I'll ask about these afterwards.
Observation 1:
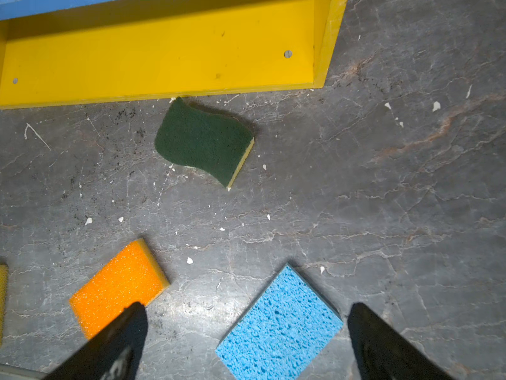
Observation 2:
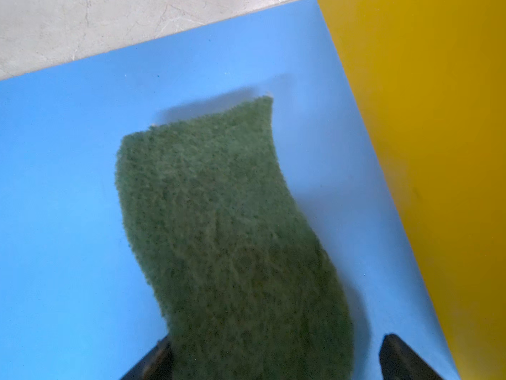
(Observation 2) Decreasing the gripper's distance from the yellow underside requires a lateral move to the right.
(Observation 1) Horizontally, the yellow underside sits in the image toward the left.
